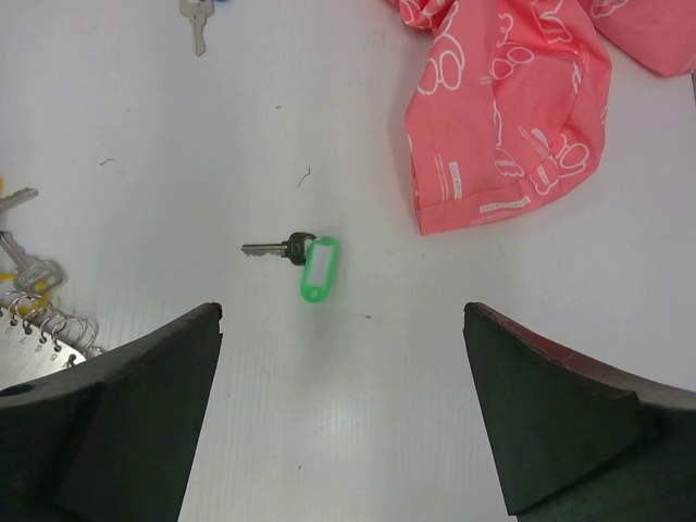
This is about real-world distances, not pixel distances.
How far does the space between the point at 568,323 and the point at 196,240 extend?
28.6 centimetres

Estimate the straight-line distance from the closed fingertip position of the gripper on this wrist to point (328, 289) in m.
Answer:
0.135

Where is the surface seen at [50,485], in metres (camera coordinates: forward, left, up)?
(0.065, 0.046, -0.035)

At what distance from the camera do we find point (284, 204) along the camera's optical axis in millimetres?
305

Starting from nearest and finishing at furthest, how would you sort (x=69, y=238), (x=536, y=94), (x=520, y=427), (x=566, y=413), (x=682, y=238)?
(x=566, y=413) < (x=520, y=427) < (x=69, y=238) < (x=536, y=94) < (x=682, y=238)

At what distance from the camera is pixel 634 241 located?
0.355 meters

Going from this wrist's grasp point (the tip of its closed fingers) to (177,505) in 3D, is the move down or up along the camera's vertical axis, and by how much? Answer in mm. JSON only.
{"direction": "down", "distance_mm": 47}

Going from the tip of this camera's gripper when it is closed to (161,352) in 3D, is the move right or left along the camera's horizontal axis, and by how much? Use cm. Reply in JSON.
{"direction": "left", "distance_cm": 4.2}

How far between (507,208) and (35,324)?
0.327 metres

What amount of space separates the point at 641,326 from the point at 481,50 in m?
0.252

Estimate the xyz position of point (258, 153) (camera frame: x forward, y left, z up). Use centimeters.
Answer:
(30.9, 6.5, 7.9)

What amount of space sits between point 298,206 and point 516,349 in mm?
225

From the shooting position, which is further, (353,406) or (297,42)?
(297,42)

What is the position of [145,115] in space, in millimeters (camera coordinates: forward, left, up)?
(298, 144, 104)

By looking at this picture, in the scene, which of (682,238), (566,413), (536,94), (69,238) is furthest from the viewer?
(682,238)

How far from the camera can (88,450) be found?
7.3 centimetres

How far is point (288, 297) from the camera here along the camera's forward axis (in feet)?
0.964

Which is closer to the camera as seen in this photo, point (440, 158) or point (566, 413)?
point (566, 413)

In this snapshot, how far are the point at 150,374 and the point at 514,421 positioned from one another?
8.8 centimetres

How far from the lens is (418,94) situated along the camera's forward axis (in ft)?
0.956

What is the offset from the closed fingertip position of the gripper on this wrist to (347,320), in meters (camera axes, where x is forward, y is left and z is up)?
(0.149, -0.001, -0.024)

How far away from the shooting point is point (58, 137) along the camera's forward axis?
285mm

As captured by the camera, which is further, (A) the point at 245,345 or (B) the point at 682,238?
(B) the point at 682,238

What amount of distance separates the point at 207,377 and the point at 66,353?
185 millimetres

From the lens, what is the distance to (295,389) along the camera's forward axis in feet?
0.931

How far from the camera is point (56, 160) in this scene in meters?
0.282

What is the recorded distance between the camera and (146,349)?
3.86 inches
